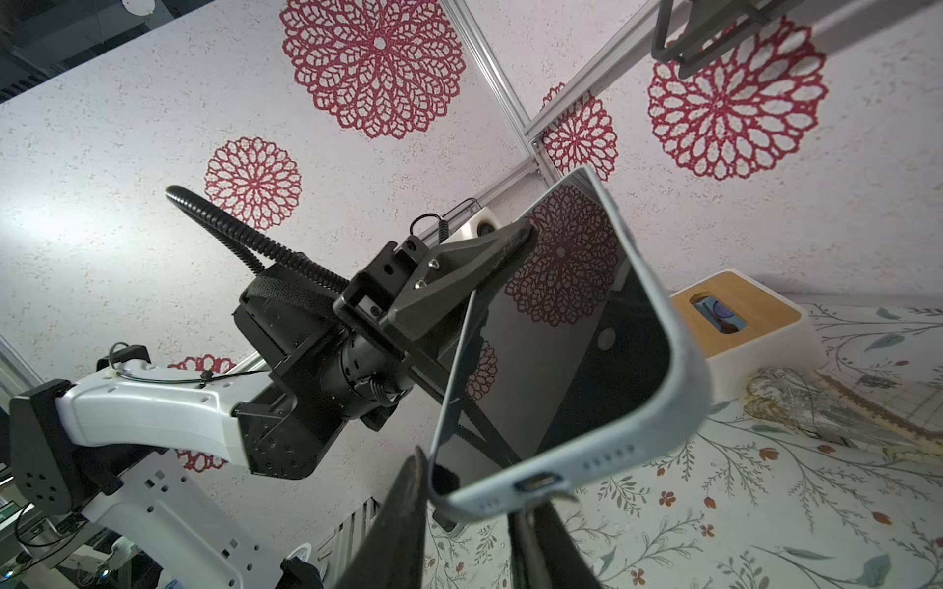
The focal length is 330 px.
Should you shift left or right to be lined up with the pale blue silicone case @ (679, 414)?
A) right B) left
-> A
